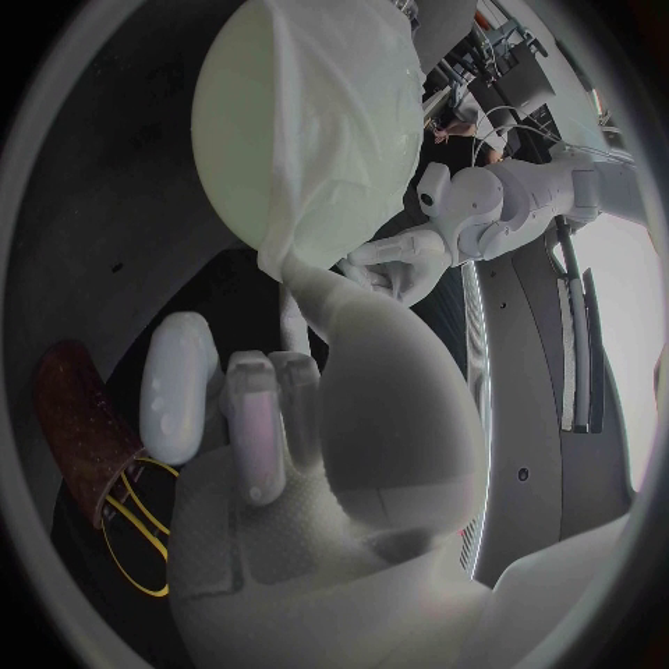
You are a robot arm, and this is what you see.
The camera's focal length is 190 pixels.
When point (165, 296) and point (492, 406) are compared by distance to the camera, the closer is point (165, 296).
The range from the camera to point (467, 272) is 2.21 m.
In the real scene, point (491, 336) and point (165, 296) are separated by 2.19 m, point to point.
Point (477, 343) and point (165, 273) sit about 2.18 m from each other.
